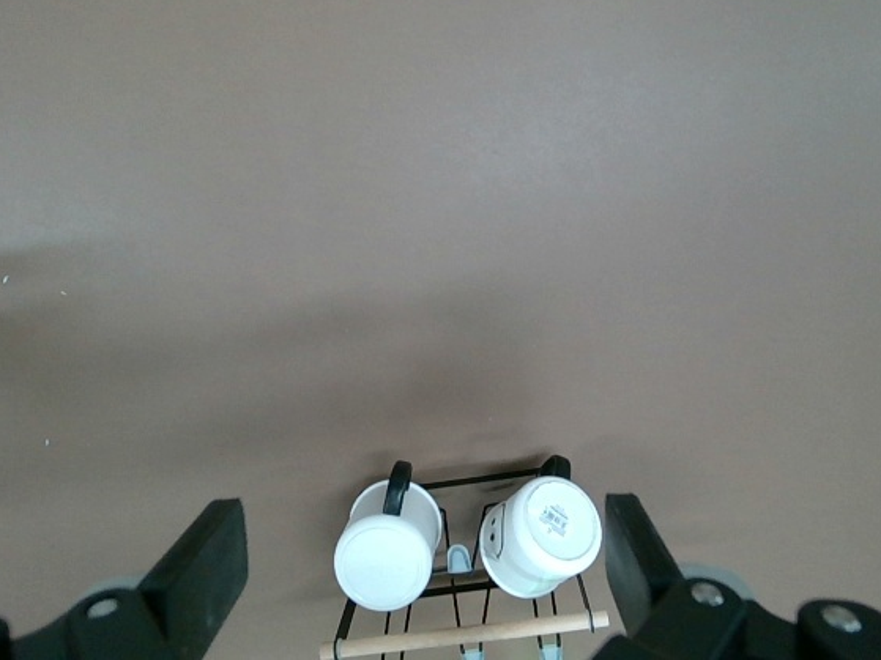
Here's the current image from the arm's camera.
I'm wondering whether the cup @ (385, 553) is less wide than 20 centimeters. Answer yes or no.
Yes.
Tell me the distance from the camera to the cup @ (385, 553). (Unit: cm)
52.4
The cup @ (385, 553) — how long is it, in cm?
11.6
